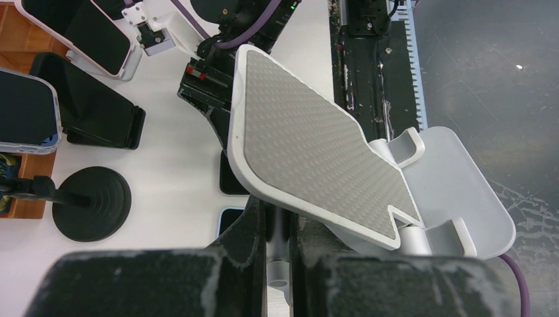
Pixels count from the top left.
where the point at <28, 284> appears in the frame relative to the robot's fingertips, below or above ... Below.
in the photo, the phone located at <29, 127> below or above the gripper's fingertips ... Above.
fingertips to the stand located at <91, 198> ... 390mm.
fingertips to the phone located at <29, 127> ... 221mm.
